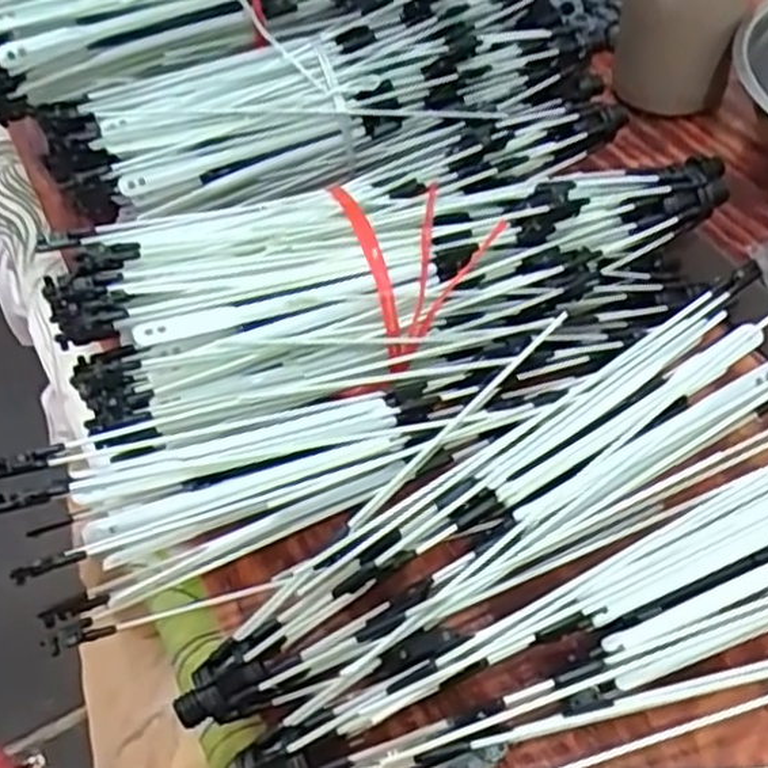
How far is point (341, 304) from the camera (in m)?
0.403
